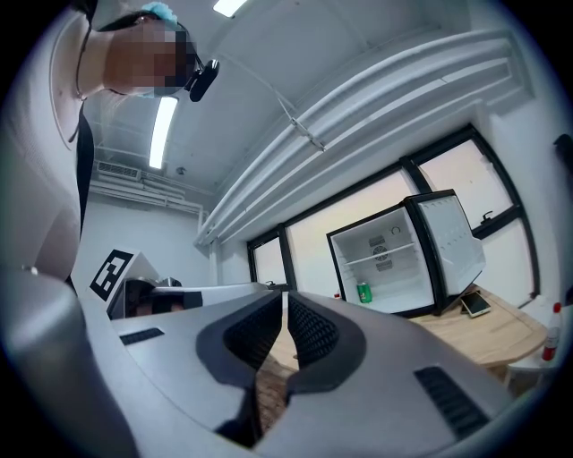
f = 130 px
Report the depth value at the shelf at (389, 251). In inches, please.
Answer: Depth: 21.8in.
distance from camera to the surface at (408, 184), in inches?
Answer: Its depth is about 37.6in.
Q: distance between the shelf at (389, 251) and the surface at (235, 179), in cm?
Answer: Just about 260.8cm.
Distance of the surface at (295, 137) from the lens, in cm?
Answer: The depth is 92.2cm.
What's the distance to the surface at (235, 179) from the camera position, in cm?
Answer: Estimated at 243.6cm.
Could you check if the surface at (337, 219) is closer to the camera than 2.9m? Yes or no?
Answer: yes
